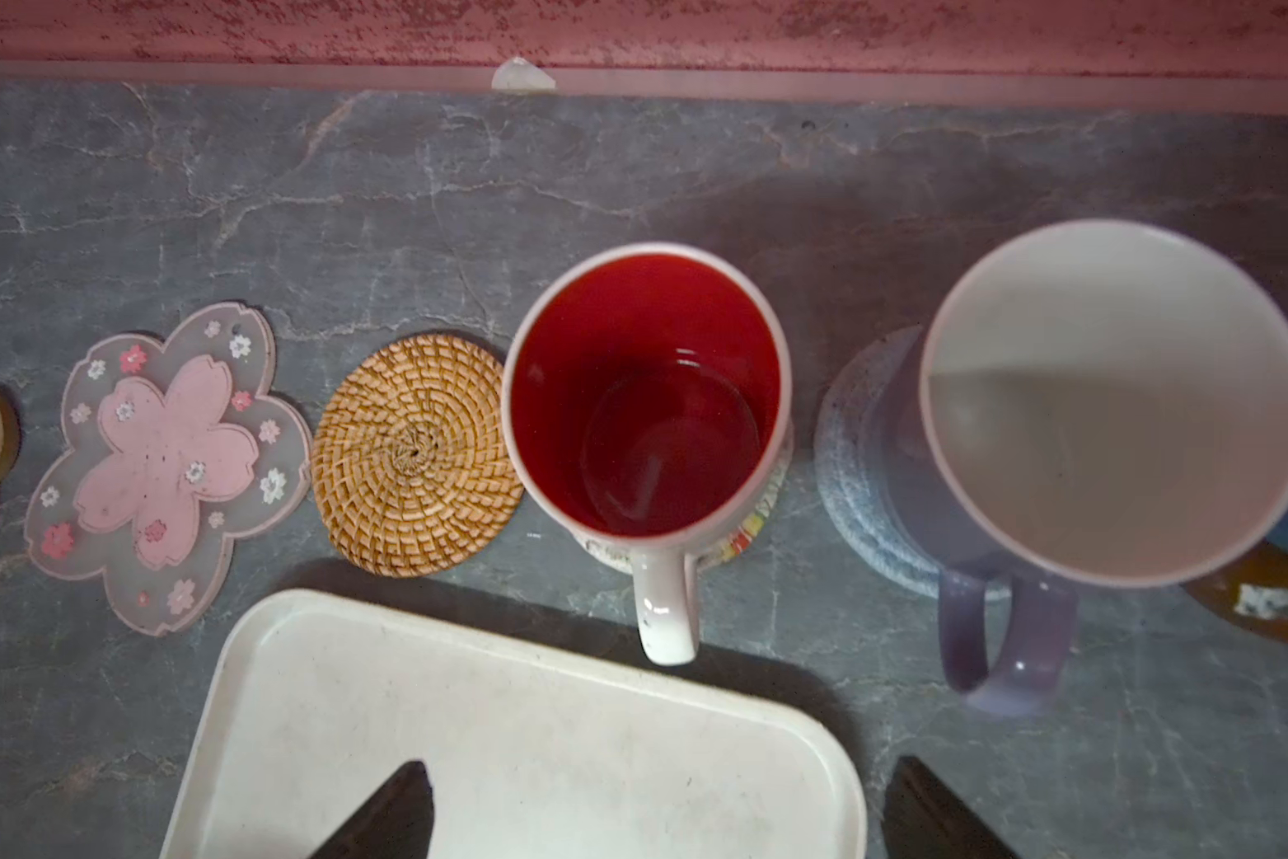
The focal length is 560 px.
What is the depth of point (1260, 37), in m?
0.239
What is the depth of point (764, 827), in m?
0.209
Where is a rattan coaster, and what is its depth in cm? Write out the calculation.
Pixel: (415, 479)
Edge pixels: (392, 344), (433, 572)
Span in pixels = √((433 − 392)² + (572 − 344)²) = 232 px
Physical span ≈ 10.5 cm
Depth = focal length × physical span ÷ span in pixels = 560 × 10.5 ÷ 232 = 25.3 cm
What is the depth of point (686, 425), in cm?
23.6
